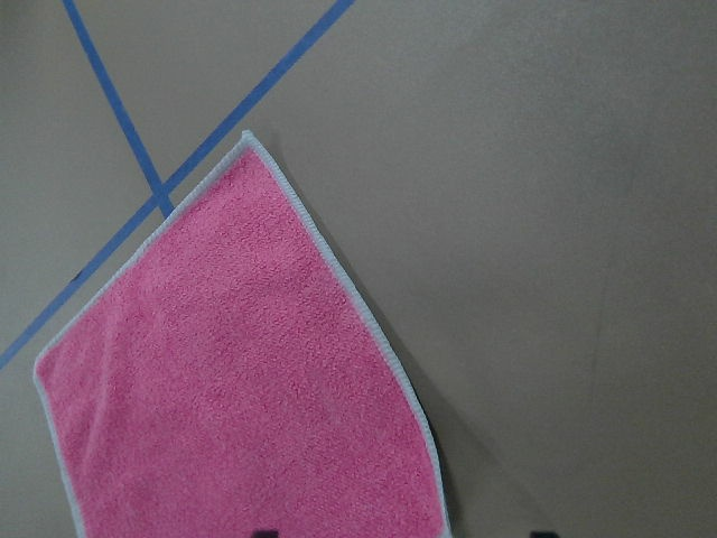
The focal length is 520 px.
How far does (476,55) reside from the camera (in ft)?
0.844

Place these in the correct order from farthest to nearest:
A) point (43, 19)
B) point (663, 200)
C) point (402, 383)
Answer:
point (43, 19) → point (402, 383) → point (663, 200)

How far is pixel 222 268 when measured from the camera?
1.014 feet

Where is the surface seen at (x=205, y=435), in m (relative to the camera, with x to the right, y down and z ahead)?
(-0.087, 0.096, 0.294)

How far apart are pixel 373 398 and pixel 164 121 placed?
0.804 ft

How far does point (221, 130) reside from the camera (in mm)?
333

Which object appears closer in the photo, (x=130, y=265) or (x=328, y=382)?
(x=328, y=382)

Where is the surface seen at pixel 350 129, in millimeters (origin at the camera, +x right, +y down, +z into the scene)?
(-5, -76, 286)

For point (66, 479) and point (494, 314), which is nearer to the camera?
point (494, 314)

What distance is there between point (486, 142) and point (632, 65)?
0.223 ft

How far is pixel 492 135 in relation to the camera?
0.810 feet

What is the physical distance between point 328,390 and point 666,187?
0.176 m

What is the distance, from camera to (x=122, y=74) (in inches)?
15.40

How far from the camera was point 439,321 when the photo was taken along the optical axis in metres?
0.245

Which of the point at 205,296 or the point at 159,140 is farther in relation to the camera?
the point at 159,140

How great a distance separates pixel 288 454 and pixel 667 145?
8.87 inches

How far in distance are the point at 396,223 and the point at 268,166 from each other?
91mm

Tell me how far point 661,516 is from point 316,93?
10.31 inches

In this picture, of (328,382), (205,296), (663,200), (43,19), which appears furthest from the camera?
(43,19)

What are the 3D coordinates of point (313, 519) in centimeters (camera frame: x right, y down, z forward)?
(-2.2, 12.4, 25.4)

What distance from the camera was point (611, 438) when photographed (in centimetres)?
20.5

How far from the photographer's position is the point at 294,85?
310 millimetres

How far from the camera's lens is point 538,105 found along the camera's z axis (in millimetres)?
239
